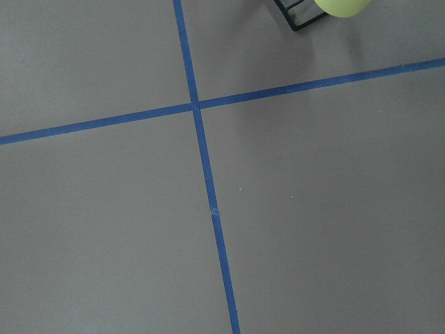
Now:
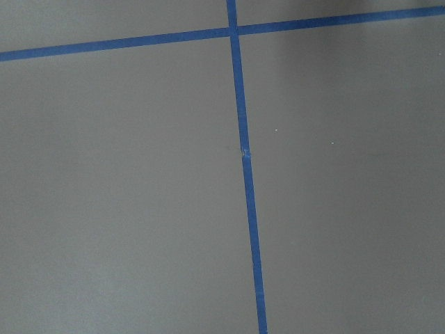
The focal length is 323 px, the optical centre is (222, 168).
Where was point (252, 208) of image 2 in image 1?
[225, 261]
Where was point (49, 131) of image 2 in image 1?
[37, 204]
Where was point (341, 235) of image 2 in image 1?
[307, 280]
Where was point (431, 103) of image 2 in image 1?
[376, 155]
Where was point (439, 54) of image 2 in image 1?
[378, 112]
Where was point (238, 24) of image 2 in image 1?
[199, 100]
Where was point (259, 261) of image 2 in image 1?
[235, 310]
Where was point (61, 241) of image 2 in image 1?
[52, 303]
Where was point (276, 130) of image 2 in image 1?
[240, 189]
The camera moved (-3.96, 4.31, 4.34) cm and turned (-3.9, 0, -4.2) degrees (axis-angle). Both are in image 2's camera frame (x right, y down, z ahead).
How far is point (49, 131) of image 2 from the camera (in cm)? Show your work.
Match in image 1: (37, 204)
Lens distortion: small
Without the rotation = (37, 204) rotated by (3.9, 0, 4.2) degrees = (36, 168)
Parallax in y = 168 − 131 = 37 px
Pixels from centre = 168 − 168 = 0 px
Depth = (focal length × move down − pixels from centre × move ahead) ÷ parallax = (323 × 4.31 − 0 × 4.34) ÷ 37 = (1392.13 − 0) ÷ 37 = 1392.13 ÷ 37 = 37.6 cm
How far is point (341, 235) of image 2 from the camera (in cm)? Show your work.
Match in image 1: (307, 280)
Lens distortion: small
Without the rotation = (307, 280) rotated by (3.9, 0, 4.2) degrees = (298, 262)
Parallax in x = 298 − 341 = -43 px
Pixels from centre = 298 − 222 = 76 px
Depth = (focal length × move right − pixels from centre × move ahead) ÷ parallax = (323 × (-3.96) − 76 × 4.34) ÷ (-43) = (-1279.08 − 329.84) ÷ (-43) = -1608.92 ÷ (-43) = 37.4 cm
